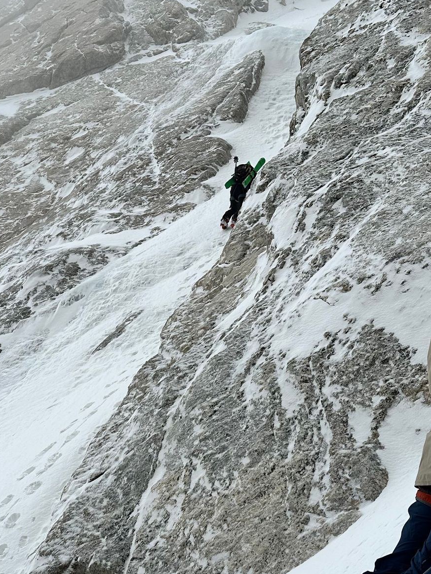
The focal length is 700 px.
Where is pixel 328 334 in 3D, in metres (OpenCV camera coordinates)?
(1.21, 0.52, 7.65)

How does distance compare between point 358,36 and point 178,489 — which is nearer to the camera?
point 178,489

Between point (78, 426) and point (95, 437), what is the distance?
1243mm

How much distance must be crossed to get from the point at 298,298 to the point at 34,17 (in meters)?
44.0

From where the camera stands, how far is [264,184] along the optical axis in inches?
544

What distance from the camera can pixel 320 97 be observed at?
13687mm

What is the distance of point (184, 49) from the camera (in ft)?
121

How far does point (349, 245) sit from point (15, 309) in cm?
1195

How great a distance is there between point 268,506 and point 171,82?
28533 mm

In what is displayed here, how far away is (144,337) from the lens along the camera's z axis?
14078 millimetres

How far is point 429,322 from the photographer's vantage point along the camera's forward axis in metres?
6.99

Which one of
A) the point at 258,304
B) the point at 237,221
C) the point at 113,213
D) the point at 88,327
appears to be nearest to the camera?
the point at 258,304

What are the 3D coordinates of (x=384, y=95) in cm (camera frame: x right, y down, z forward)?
(273, -311, 1171)

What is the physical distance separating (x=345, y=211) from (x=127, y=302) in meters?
8.29

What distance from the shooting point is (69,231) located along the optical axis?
72.7ft

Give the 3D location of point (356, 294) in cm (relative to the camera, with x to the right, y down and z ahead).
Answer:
(152, 9, 774)

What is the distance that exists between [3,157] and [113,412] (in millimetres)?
22277

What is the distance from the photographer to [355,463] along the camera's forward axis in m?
6.52

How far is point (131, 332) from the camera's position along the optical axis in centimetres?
1472

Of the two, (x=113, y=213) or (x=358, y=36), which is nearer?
(x=358, y=36)

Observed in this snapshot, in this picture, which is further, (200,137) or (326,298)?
(200,137)

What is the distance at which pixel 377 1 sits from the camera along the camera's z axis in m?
14.5

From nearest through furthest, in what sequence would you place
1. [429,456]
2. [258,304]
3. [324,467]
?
[429,456] < [324,467] < [258,304]
